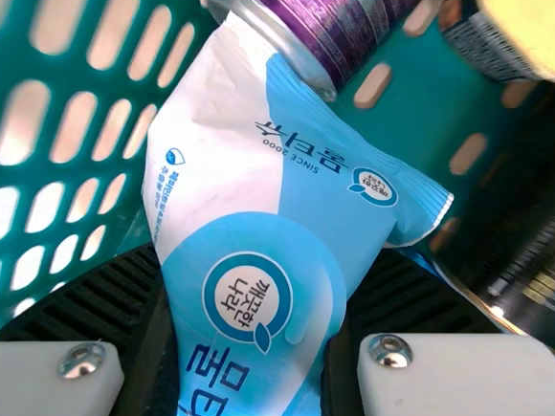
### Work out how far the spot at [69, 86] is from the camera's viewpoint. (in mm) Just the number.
107

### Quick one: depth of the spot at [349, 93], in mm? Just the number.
173

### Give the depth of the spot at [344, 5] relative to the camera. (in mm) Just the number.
110

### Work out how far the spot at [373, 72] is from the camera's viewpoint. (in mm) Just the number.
170

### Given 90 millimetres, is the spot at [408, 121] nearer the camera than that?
No.

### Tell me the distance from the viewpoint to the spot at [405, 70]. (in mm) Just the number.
169

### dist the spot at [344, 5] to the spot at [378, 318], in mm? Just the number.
89

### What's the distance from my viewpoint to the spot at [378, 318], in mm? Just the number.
84

